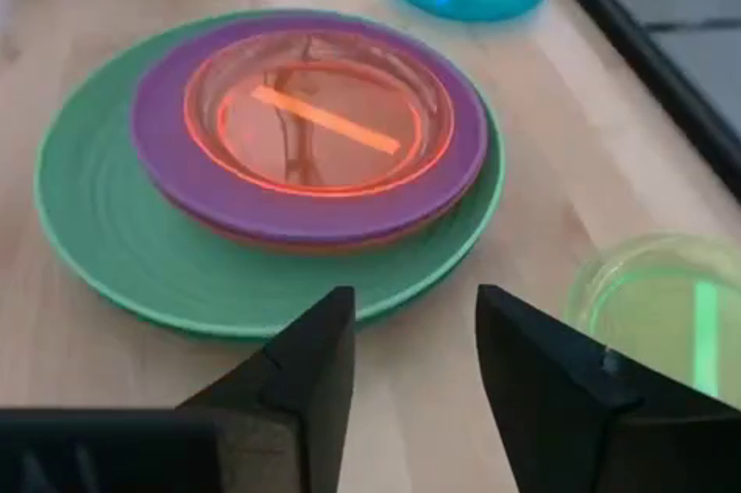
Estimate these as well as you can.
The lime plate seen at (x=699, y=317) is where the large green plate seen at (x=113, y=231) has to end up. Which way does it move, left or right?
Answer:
right
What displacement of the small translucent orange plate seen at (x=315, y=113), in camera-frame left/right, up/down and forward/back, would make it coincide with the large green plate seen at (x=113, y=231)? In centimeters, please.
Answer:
10.1 to the left, 7.0 down, 4.2 back
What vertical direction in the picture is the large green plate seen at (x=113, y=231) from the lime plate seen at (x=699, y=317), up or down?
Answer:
up
